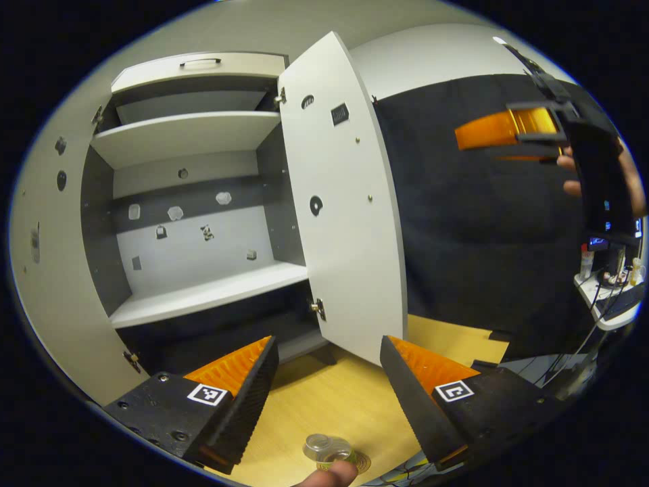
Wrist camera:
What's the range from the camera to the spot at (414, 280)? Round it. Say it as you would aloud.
one hundred three centimetres

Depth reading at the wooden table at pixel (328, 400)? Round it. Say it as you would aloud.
thirty-eight centimetres

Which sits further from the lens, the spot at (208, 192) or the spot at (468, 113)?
the spot at (468, 113)

